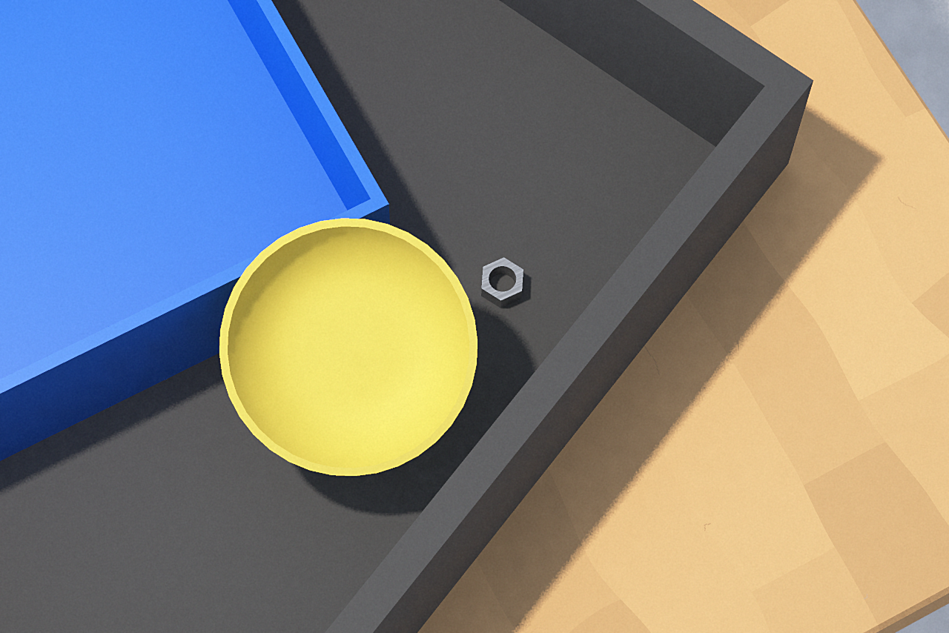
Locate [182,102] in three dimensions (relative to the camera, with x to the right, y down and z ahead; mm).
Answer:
(-120, -88, 1000)

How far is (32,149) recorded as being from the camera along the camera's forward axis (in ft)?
3.253

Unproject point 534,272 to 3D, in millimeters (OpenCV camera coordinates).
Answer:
(24, -18, 977)

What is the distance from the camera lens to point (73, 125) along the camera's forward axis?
996 mm

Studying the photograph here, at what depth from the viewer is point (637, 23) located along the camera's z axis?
0.956 m

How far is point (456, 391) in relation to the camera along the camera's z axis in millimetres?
908

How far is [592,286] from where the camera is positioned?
3.199 feet

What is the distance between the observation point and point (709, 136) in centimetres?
99.4

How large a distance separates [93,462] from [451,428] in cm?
13.9

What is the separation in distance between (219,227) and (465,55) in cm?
12.6

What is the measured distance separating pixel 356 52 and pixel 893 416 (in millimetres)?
265

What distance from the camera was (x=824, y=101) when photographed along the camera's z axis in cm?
100.9

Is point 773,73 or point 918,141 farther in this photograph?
point 918,141

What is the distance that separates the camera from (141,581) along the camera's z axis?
3.049 feet

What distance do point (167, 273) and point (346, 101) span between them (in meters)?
0.105

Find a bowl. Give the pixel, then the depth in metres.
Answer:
[348, 347], 0.923 metres
